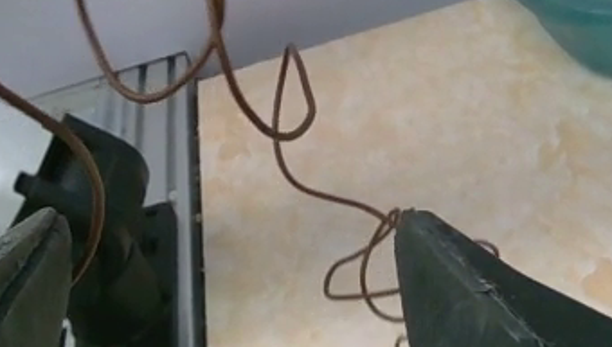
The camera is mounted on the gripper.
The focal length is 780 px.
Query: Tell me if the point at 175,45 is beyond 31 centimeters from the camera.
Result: yes
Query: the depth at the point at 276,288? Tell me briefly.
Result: About 52.3 centimeters from the camera.
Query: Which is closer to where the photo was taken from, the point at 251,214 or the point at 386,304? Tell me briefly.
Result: I'd say the point at 386,304.
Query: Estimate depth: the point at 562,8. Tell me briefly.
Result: Somewhere near 52.2 centimeters.
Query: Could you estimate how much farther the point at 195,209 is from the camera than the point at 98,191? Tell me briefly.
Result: The point at 195,209 is farther by 16.7 centimeters.
